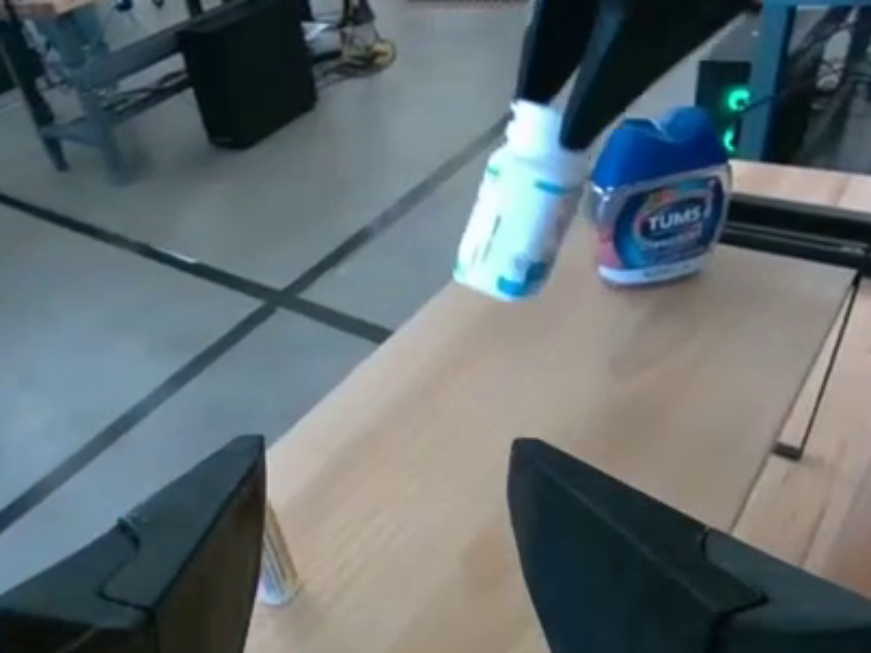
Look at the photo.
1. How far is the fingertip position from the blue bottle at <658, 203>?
31.4 centimetres from the fingertips.
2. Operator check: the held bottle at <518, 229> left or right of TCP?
I'm going with right.
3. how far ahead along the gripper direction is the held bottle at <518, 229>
About 20.5 centimetres, forward only.
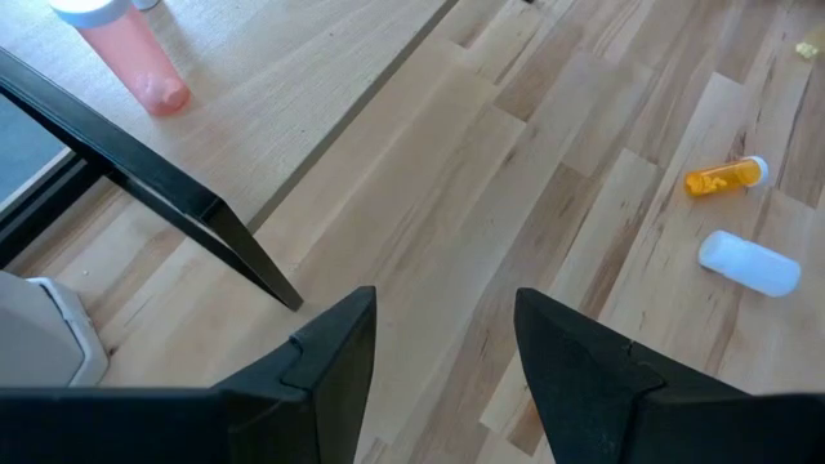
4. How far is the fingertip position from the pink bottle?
17.0 centimetres from the fingertips.
